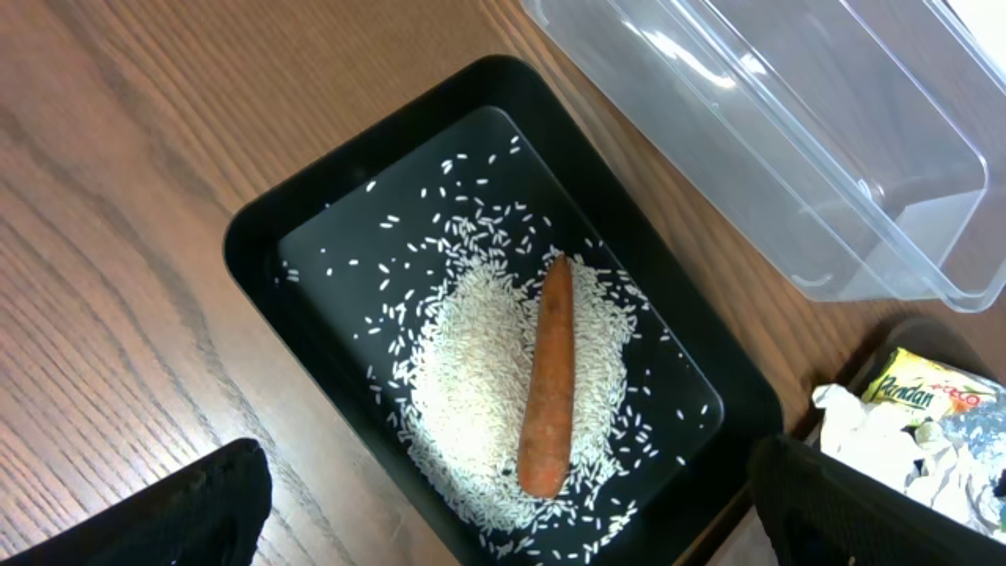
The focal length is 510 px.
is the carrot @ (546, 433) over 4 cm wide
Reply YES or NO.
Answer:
NO
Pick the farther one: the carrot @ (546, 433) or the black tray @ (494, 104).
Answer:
the black tray
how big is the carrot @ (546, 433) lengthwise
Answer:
12.7 cm
